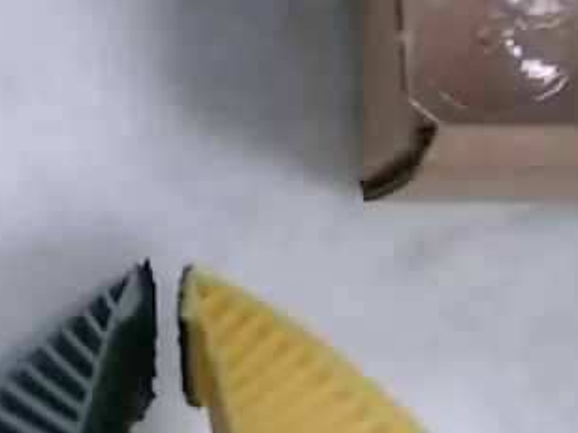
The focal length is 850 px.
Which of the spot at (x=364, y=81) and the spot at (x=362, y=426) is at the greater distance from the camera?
the spot at (x=364, y=81)
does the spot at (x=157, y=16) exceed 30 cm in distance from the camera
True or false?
false
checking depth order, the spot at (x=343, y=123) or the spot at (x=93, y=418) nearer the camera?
the spot at (x=93, y=418)
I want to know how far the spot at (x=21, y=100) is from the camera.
14.8 cm
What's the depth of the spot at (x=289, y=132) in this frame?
15.0 cm
